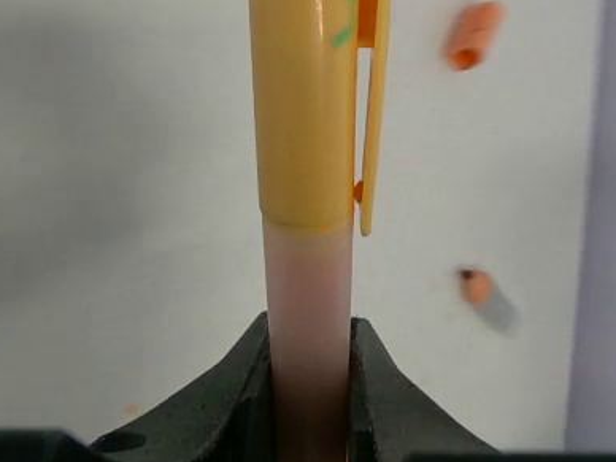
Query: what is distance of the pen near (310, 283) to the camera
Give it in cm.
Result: 10.0 centimetres
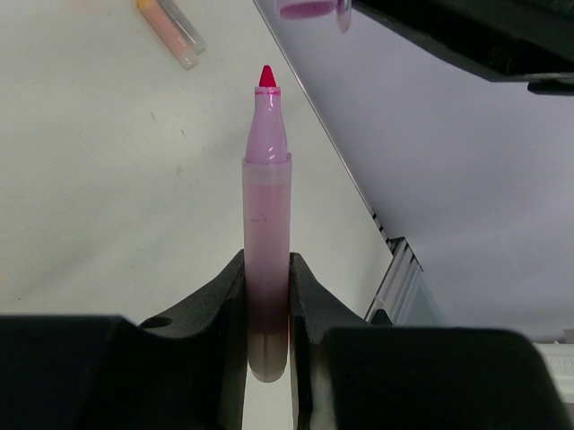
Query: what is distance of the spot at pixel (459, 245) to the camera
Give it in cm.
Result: 66.6 centimetres
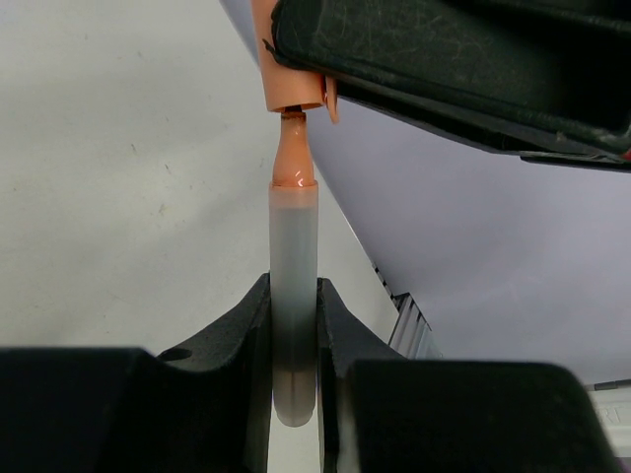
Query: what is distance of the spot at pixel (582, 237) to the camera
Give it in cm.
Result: 56.2 centimetres
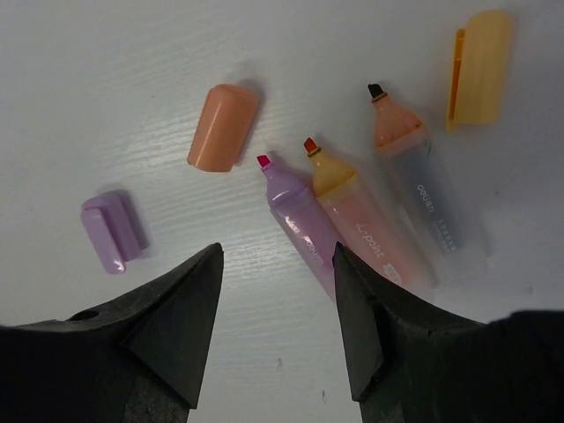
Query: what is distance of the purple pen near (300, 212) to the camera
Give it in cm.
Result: 16.9 centimetres
